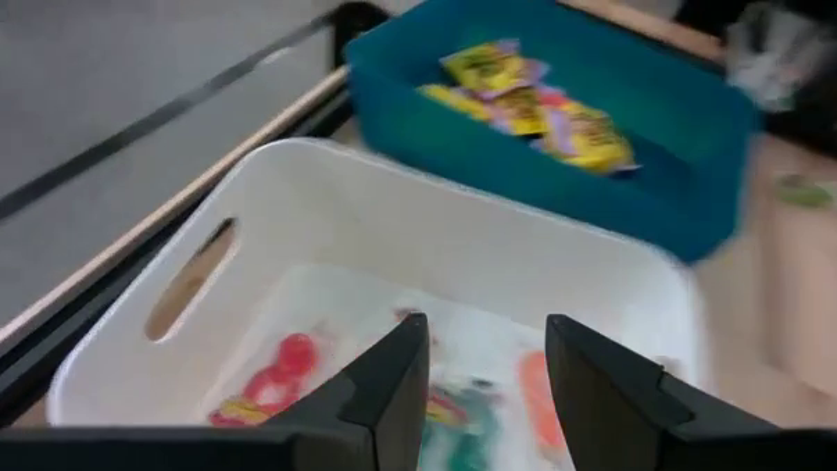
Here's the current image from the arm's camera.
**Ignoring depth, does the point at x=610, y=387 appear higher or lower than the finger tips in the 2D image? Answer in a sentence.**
In the 2D image, the point at x=610, y=387 appears lower than the finger tips.

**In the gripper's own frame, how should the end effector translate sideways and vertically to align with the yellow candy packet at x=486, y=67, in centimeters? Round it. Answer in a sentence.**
The gripper should go 2 centimeters to the right and 7 centimeters up.

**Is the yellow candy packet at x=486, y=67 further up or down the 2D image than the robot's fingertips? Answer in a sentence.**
In the 2D image, the yellow candy packet at x=486, y=67 appears further up.

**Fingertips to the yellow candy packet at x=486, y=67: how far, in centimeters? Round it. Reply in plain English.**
Straight-line range from the fingertips to the yellow candy packet at x=486, y=67: 33 centimeters.

